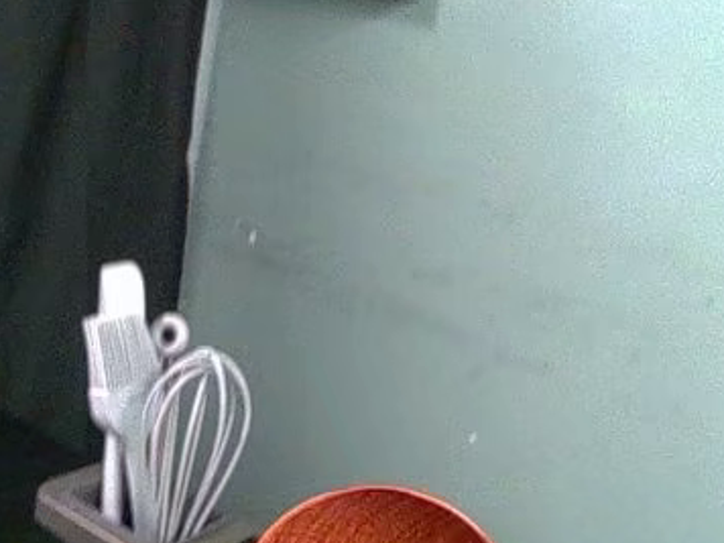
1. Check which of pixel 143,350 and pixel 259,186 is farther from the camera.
pixel 259,186
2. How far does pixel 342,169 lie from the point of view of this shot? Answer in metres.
0.907
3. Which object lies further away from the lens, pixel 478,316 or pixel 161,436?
pixel 478,316
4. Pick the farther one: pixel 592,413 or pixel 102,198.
pixel 102,198
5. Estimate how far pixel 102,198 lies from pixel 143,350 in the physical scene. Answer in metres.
0.640
